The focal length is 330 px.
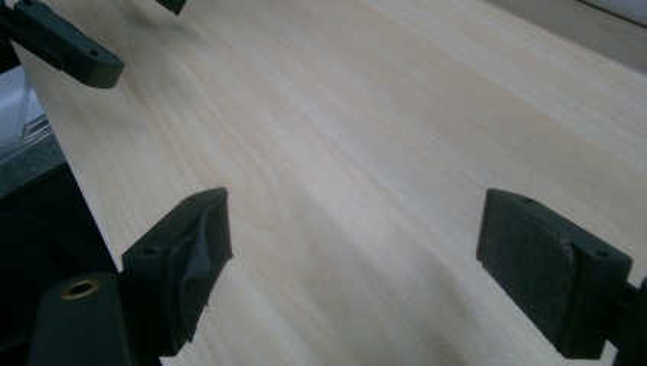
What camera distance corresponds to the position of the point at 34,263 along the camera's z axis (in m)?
0.25

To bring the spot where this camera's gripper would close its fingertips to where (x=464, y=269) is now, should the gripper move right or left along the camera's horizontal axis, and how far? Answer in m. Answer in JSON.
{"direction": "right", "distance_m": 0.045}

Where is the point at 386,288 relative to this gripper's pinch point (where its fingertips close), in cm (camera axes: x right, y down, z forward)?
(1.5, 3.4, 1.3)

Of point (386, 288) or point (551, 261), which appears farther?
point (386, 288)

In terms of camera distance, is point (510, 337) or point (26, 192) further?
point (26, 192)

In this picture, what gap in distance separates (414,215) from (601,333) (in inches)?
3.00

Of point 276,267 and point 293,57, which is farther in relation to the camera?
point 293,57

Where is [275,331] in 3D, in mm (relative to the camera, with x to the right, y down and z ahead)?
(-18, 55, 122)

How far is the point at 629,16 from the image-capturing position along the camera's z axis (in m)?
0.17

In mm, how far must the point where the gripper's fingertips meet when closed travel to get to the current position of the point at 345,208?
31

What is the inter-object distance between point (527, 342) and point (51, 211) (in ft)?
1.18

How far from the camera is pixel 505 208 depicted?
0.08m

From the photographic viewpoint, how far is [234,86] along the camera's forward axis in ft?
0.61

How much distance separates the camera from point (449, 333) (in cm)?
11.5

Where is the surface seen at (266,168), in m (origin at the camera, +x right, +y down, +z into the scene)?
(-0.027, -0.007, 0.157)

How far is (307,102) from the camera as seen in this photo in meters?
0.17

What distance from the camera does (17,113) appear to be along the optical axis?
0.81 m

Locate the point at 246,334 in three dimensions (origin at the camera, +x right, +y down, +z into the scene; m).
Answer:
(-0.028, 0.057, 0.123)

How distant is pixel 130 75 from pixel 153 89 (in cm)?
2.3

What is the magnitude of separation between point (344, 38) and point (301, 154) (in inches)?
3.22

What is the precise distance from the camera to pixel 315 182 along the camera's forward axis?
5.91 inches

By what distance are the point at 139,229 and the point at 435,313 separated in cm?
13.0

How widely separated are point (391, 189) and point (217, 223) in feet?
0.27

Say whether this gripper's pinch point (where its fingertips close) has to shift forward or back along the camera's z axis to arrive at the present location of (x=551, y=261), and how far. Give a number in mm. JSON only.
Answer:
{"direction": "back", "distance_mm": 43}

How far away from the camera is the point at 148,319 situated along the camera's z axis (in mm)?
64

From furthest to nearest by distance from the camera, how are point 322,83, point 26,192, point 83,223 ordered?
1. point 26,192
2. point 83,223
3. point 322,83

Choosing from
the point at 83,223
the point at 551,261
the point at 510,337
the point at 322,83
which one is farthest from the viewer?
the point at 83,223
